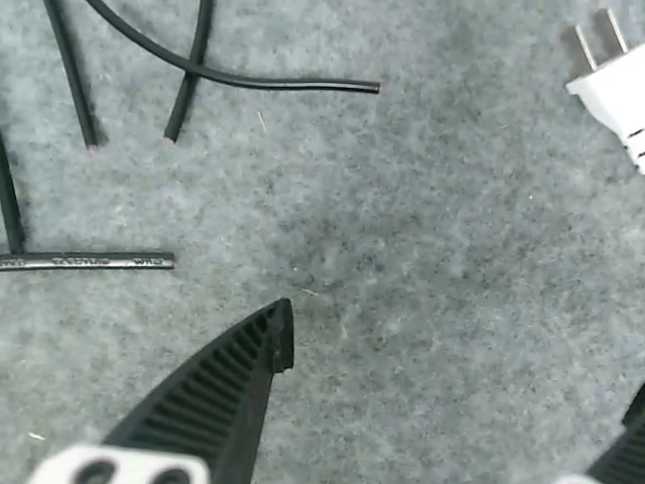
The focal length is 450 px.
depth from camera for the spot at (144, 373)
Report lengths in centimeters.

14.3 cm

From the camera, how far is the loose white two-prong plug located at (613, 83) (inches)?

5.7 in

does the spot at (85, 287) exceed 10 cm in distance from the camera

yes

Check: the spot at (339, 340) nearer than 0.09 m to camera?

no

